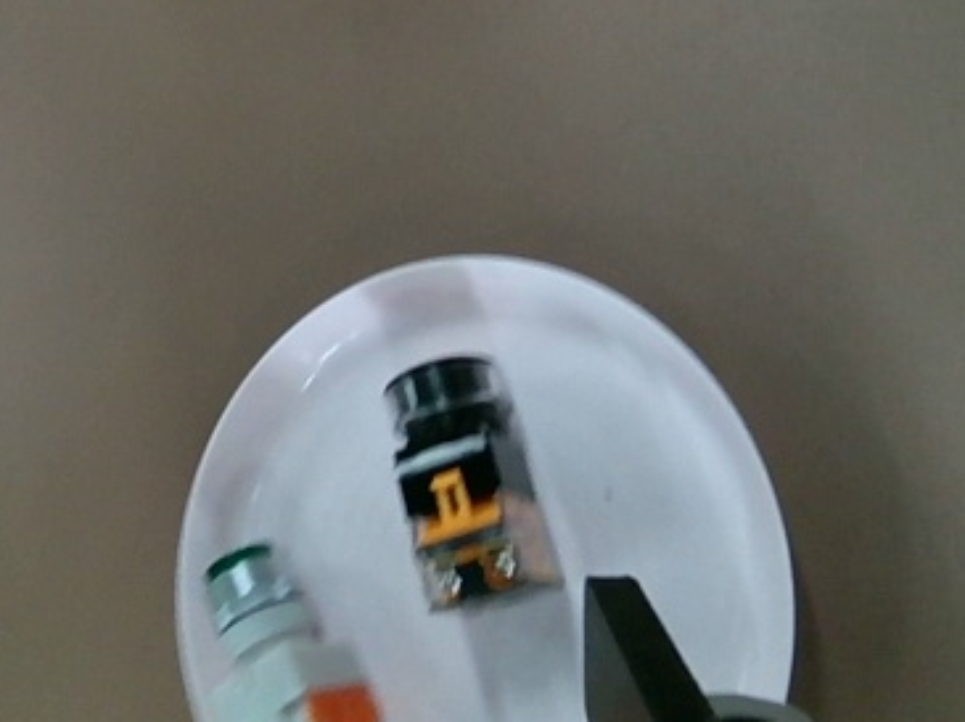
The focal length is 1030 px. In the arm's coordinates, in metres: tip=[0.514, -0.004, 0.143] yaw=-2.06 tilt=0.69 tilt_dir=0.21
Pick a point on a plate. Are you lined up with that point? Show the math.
Plate: pixel (651, 482)
Going straight down, the gripper lands at: (558, 611)
Offset right in the image ~ 0.030 m
Offset up in the image ~ 0.033 m
Image right, in the arm's axes = (cos(yaw), sin(yaw)) = (cos(-2.06), sin(-2.06)) = (-0.470, -0.883)
Image up, in the arm's axes = (-sin(yaw), cos(yaw)) = (0.883, -0.470)
Move = offset right * image right + offset up * image up = 0.030 * (-0.470, -0.883) + 0.033 * (0.883, -0.470) = (0.015, -0.042) m
Goal = tip + move = (0.514, -0.004) + (0.015, -0.042) = (0.529, -0.046) m
Distance to move = sqrt(0.015**2 + (-0.042)**2) = 0.045 m
Lined up (within 0.02 m)? 0.045 >= 0.02, so no
